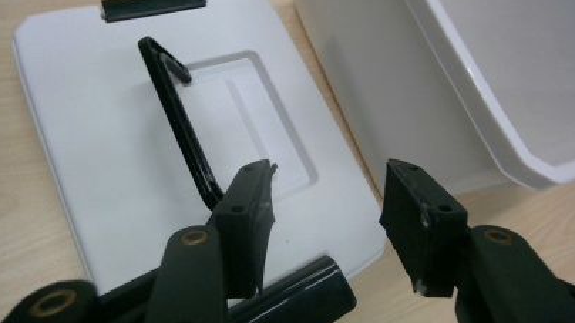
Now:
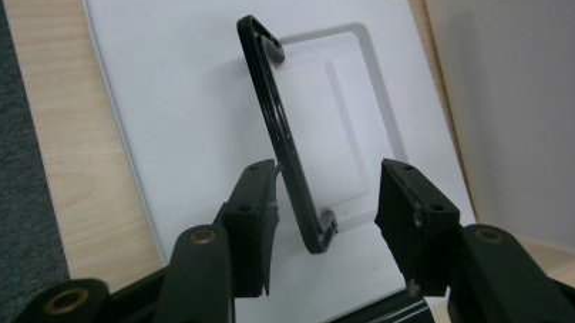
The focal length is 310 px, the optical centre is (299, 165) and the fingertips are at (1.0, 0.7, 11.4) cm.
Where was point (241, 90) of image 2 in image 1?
[152, 105]
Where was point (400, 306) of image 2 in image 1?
[314, 272]
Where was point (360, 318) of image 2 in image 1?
[279, 286]
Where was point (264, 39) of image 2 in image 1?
[163, 55]
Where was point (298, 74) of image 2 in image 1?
[202, 89]
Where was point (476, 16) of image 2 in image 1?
[339, 40]
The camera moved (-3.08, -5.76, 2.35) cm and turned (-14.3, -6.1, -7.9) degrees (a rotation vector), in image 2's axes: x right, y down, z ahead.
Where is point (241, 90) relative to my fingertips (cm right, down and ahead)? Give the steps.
In image 1: (152, 105)
Lens distortion: small
With the camera's turn undone = (152, 105) rotated by (14.3, 6.1, 7.9) degrees = (195, 5)
Parallax in y = 5 - 90 = -85 px
Pixels from centre = 5 - 165 = -160 px
Depth = (focal length * move down - pixels from centre * move ahead) / parallax = (310 * (-5.76) - (-160) * 2.35) / (-85) = (-1785.6 - (-376)) / (-85) = -1409.6 / (-85) = 16.6 cm
Right of the camera = (x - centre x) * depth / focal length = (241 - 299) * 16.6 / 310 = -3.1 cm
Down from the camera = (y - centre y) * depth / focal length = (90 - 165) * 16.6 / 310 = -4.0 cm
Offset = (right, down, depth) - fingertips = (-3.1, -4.0, 16.6) - (1.0, 0.7, 11.4) = (-4.1, -4.7, 5.2) cm
Is that point where the fingertips would close? no
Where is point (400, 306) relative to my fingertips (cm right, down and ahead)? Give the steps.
In image 1: (314, 272)
Lens distortion: small
With the camera's turn undone = (314, 272) rotated by (14.3, 6.1, 7.9) degrees = (337, 195)
Parallax in y = 195 - 306 = -111 px
Pixels from centre = 195 - 165 = 30 px
Depth = (focal length * move down - pixels from centre * move ahead) / parallax = (310 * (-5.76) - 30 * 2.35) / (-111) = (-1785.6 - 70.5) / (-111) = -1856.1 / (-111) = 16.7 cm
Right of the camera = (x - centre x) * depth / focal length = (400 - 299) * 16.7 / 310 = 5.4 cm
Down from the camera = (y - centre y) * depth / focal length = (306 - 165) * 16.7 / 310 = 7.6 cm
Offset = (right, down, depth) - fingertips = (5.4, 7.6, 16.7) - (1.0, 0.7, 11.4) = (4.4, 6.9, 5.3) cm
Is that point where the fingertips would close? no
